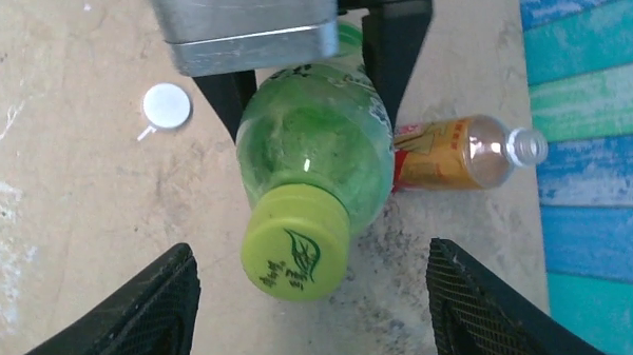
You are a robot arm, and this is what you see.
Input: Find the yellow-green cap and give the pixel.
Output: (x=295, y=243)
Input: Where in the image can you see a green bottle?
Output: (x=312, y=135)
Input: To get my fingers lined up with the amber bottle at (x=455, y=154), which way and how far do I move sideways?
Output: Right 12.0 centimeters.
